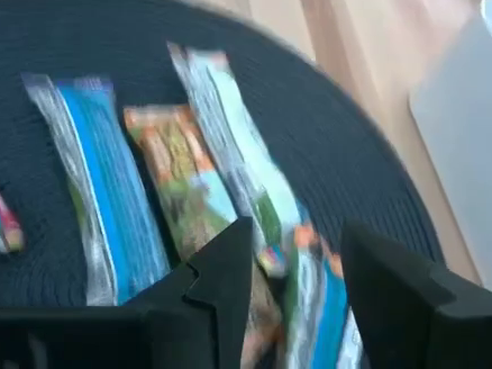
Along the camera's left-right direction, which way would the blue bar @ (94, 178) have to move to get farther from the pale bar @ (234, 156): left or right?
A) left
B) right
A) left
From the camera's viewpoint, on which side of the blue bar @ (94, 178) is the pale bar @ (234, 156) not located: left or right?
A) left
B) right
A) left
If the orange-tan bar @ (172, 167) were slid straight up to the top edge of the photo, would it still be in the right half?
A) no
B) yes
A) no
